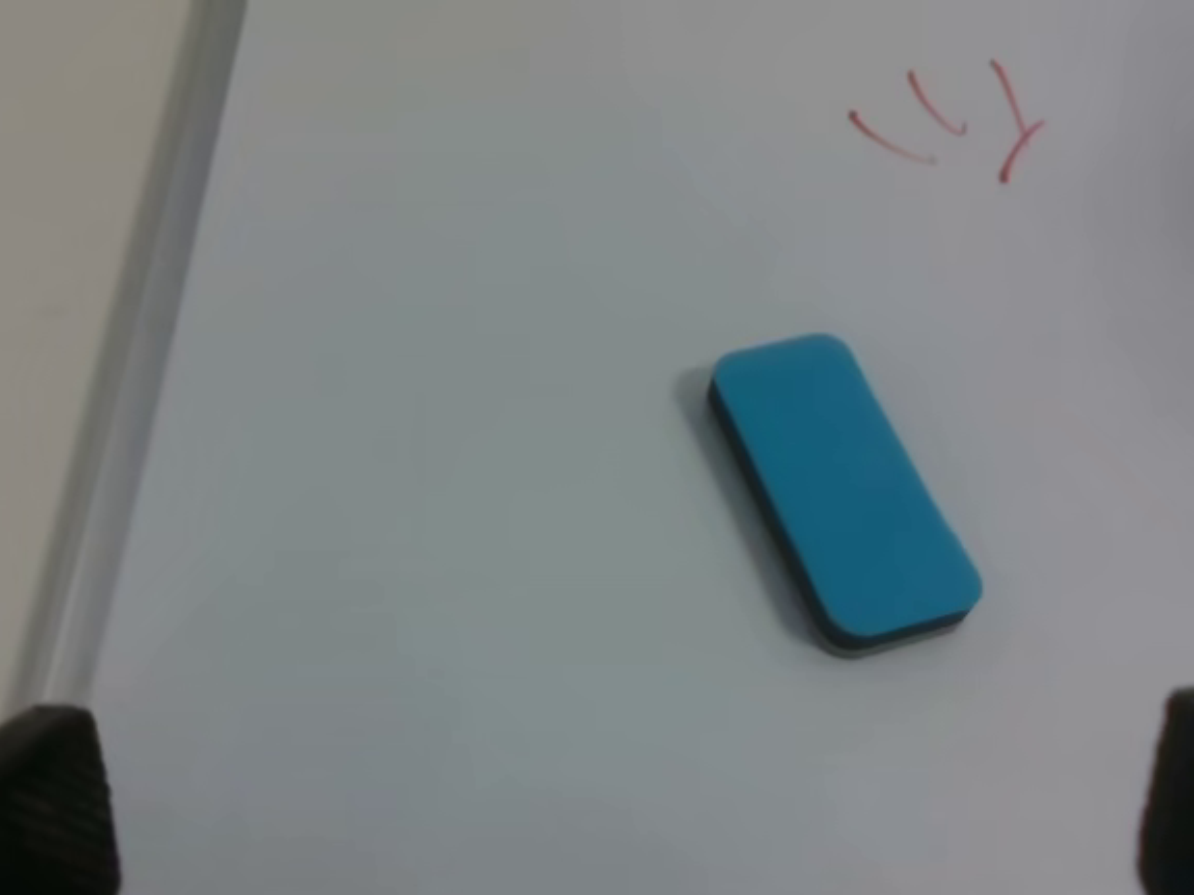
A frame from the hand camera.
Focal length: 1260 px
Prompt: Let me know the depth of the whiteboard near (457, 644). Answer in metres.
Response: The whiteboard near (457, 644) is at a depth of 0.381 m.

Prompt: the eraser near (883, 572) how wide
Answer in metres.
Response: To grasp the eraser near (883, 572), the gripper must open about 0.050 m.

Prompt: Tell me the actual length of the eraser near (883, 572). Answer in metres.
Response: The overall length of the eraser near (883, 572) works out to 0.110 m.

